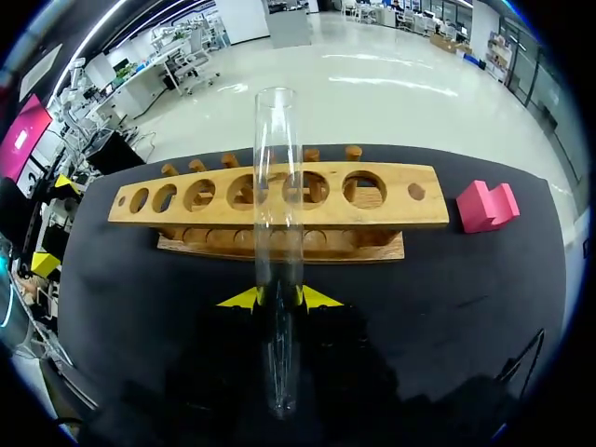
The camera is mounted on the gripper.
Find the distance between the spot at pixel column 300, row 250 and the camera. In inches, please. The spot at pixel column 300, row 250 sits about 3.4 inches away.
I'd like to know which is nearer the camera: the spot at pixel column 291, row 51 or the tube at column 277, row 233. the tube at column 277, row 233
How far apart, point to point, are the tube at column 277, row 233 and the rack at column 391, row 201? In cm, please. About 5.5 centimeters.
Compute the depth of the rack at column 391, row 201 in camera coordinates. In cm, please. It's roughly 8.3 centimeters from the lens.
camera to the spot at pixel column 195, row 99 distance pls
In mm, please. The depth is 2035 millimeters.
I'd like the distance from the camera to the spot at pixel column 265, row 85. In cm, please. The depth is 183.3 centimeters.
